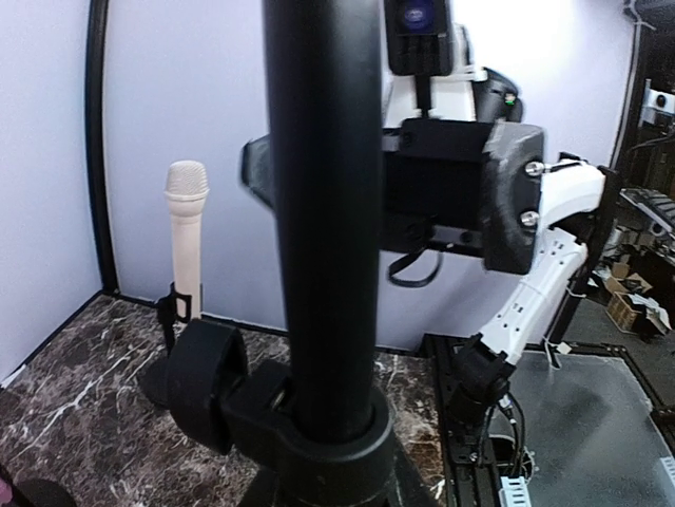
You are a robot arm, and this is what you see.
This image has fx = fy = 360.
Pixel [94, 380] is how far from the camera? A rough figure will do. Roughly 48cm
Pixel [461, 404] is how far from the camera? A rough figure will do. Roughly 48cm
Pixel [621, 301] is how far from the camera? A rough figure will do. Roughly 225cm
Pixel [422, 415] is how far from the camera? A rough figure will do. Roughly 52cm
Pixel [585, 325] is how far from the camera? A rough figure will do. Roughly 218cm
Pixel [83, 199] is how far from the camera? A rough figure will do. Roughly 63cm
